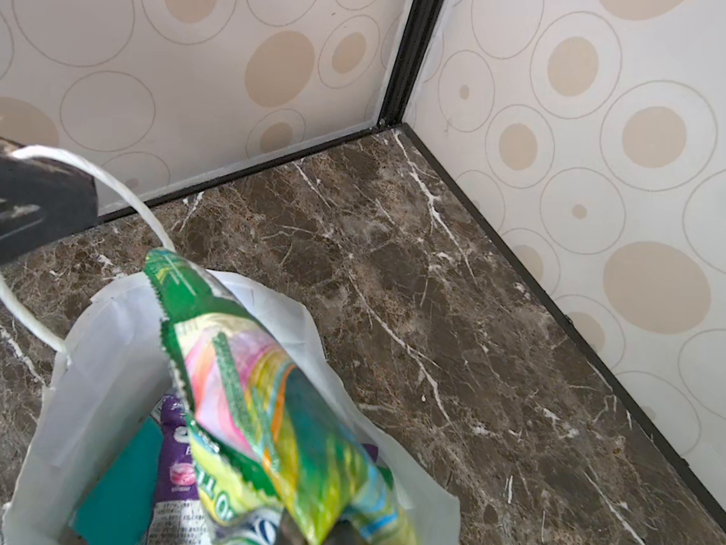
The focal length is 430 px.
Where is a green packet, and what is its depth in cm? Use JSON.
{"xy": [279, 456], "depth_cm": 9.1}
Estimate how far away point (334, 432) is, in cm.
9.7
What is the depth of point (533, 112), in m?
0.54
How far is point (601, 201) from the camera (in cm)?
50.1
